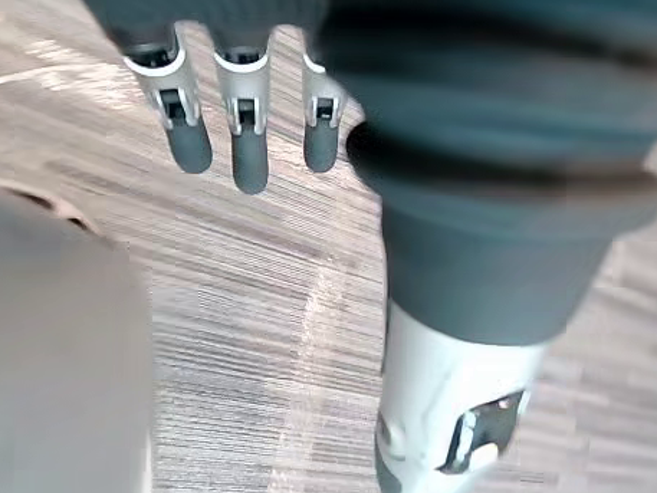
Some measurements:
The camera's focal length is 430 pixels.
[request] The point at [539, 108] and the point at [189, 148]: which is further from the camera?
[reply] the point at [189, 148]
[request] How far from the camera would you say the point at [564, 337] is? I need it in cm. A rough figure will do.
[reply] 89cm
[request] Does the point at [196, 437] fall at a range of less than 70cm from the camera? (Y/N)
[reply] Y
